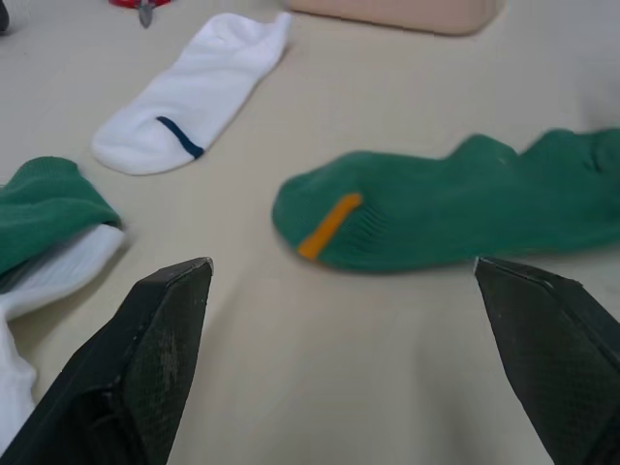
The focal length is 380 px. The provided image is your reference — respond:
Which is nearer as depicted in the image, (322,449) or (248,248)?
(322,449)

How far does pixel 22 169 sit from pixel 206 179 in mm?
91

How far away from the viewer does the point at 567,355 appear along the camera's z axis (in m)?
0.07

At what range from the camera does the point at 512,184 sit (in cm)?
17.2

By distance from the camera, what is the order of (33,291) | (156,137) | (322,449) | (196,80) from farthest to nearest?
(196,80)
(156,137)
(33,291)
(322,449)

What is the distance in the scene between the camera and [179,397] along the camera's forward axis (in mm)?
76

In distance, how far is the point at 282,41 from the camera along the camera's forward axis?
1.065 feet

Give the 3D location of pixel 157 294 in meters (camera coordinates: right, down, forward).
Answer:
(-0.028, 0.012, 0.071)

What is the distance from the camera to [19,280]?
0.15 m

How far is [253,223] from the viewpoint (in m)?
0.18

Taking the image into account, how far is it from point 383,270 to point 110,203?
144 millimetres

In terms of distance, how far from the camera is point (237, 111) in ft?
0.84

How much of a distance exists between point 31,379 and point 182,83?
216 millimetres

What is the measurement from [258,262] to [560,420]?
0.12 metres

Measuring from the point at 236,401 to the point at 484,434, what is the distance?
7.4 centimetres

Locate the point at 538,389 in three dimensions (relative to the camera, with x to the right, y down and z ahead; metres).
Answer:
(0.045, 0.031, 0.074)

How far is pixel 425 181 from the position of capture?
0.19 meters

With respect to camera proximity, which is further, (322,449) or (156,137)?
(156,137)

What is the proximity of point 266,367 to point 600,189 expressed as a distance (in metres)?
0.17

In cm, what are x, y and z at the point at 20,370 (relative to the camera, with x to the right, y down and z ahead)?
(-9.6, 4.7, 12.6)

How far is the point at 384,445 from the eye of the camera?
0.363 ft

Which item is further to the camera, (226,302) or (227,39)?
(227,39)

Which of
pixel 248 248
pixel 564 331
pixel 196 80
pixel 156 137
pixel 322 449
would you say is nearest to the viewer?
pixel 564 331
